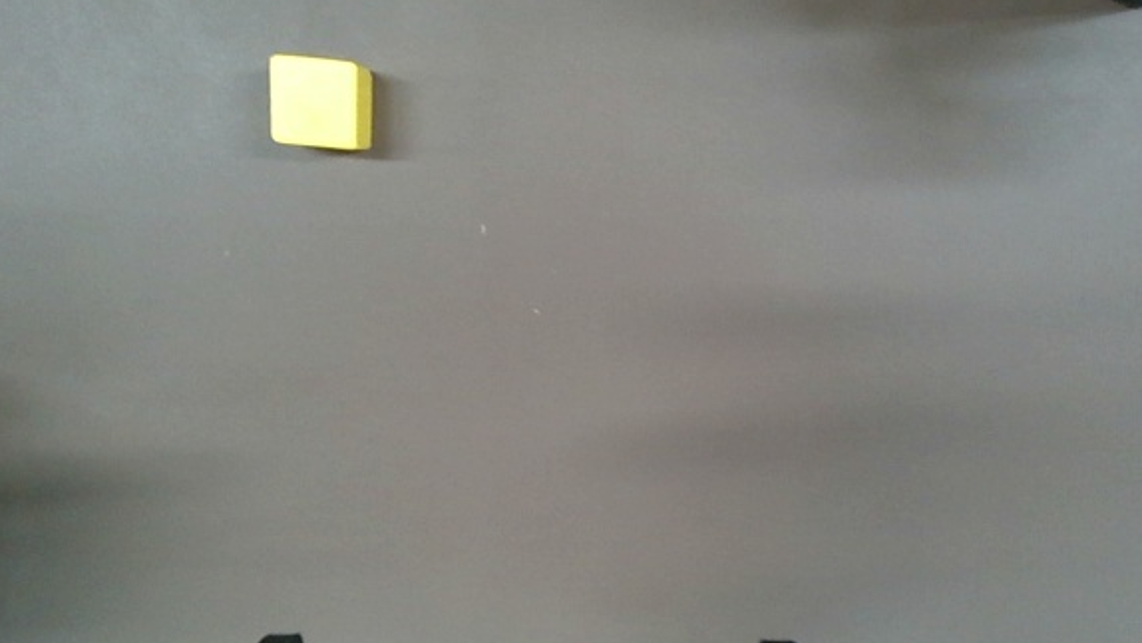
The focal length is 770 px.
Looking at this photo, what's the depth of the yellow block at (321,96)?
approximately 0.449 meters

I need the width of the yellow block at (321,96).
approximately 0.058 meters

